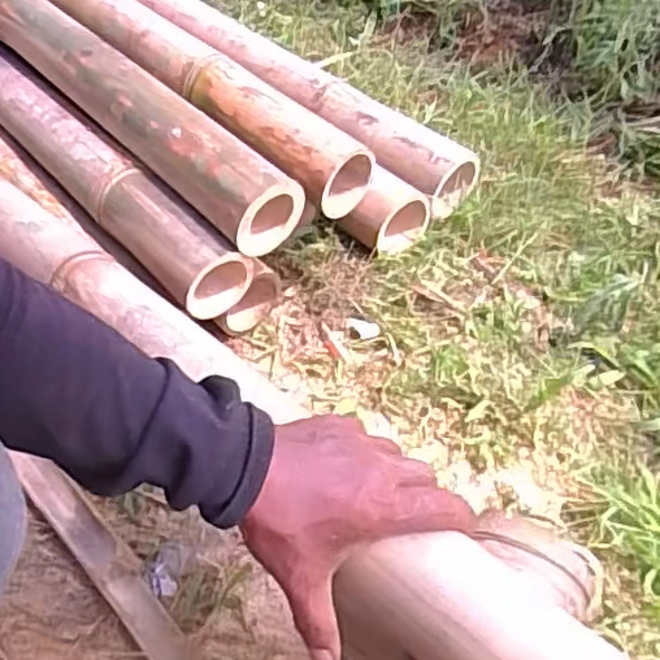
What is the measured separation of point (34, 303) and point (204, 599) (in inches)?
13.64

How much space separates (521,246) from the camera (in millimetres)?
951

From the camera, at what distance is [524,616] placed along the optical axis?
0.424 meters

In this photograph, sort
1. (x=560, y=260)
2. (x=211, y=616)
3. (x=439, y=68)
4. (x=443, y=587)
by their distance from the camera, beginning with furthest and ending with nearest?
1. (x=439, y=68)
2. (x=560, y=260)
3. (x=211, y=616)
4. (x=443, y=587)

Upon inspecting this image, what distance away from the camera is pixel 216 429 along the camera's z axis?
1.328 ft

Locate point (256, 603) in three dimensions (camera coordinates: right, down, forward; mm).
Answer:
(-62, 222, 628)

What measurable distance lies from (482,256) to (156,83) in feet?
1.483

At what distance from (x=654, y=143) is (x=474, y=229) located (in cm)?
34.7

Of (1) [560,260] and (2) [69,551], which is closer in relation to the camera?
(2) [69,551]

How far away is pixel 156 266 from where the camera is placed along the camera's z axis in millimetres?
731

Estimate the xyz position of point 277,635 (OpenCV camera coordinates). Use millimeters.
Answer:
(-44, 241, 614)

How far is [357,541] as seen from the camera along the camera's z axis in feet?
1.485

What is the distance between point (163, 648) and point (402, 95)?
0.905 meters

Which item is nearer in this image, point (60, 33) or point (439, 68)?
point (60, 33)

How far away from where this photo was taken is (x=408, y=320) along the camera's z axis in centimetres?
87.2

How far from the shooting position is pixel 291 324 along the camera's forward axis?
85.9 centimetres

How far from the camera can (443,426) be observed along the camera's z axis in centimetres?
77.1

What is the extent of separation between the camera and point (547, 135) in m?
1.158

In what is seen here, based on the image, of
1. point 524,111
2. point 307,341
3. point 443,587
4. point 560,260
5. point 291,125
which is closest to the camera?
point 443,587

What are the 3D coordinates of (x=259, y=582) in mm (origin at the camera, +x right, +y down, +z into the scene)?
(-61, 209, 638)

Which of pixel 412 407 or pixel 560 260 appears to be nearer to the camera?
pixel 412 407

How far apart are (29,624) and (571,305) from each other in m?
0.654

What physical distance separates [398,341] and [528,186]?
34.0cm
